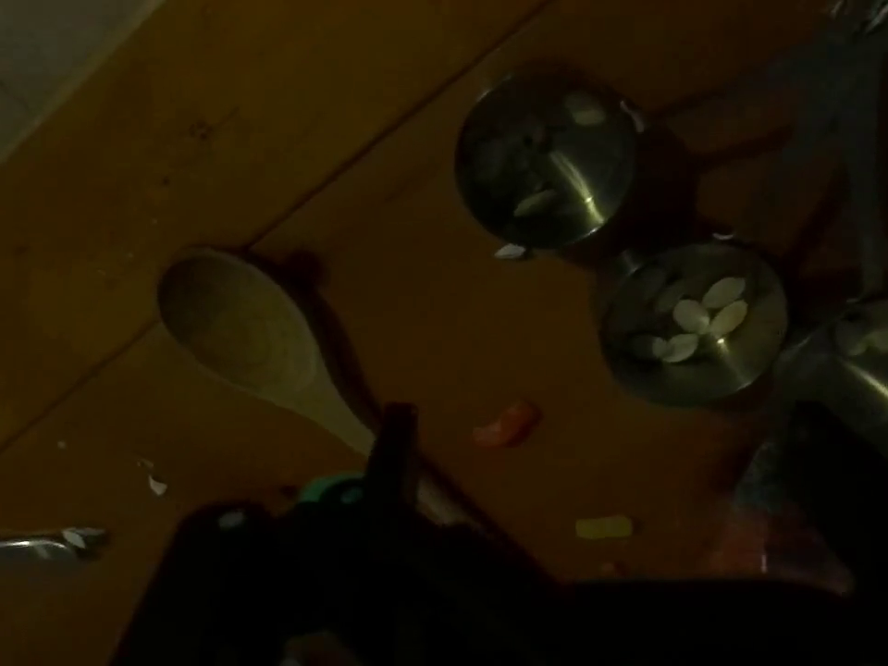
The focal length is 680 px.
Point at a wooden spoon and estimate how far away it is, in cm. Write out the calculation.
Pixel: (235, 320)
Edge pixels: (165, 274), (351, 397)
Span in the image = √((351 - 165)² + (397 - 274)²) = 223 px
Actual span ≈ 9.1 cm
Depth = focal length × actual span / span in the image = 680 × 9.1 / 223 = 27.7 cm
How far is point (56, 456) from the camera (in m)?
0.329
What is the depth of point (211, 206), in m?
0.268
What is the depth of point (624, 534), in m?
0.353
